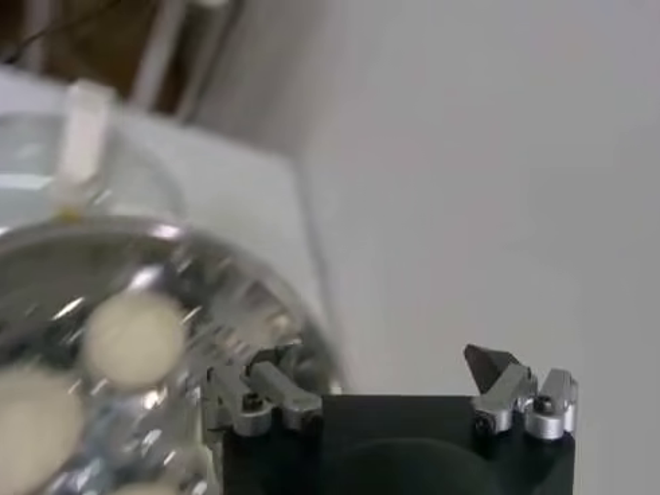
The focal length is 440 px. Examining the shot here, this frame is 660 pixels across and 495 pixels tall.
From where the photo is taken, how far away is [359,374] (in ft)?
2.094

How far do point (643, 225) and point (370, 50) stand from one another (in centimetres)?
57.4

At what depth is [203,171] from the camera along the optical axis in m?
0.719

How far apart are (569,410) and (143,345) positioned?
29.5 cm

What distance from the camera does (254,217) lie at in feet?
2.368

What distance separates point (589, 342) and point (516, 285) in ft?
0.305

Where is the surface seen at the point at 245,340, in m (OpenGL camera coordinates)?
(-0.076, -0.085, -0.406)

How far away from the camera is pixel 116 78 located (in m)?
1.483

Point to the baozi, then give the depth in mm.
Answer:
(133, 339), 337 mm

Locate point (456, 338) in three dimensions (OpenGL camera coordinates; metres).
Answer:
(0.146, -0.105, -0.498)

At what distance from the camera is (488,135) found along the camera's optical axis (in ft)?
1.662

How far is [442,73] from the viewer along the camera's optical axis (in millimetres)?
600

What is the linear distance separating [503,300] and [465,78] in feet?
0.966

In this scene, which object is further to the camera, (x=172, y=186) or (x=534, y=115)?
(x=172, y=186)

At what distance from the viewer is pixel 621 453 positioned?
0.325 meters

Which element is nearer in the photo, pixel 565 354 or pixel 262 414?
pixel 262 414

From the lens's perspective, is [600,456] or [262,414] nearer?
[262,414]

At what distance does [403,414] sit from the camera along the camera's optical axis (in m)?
0.151
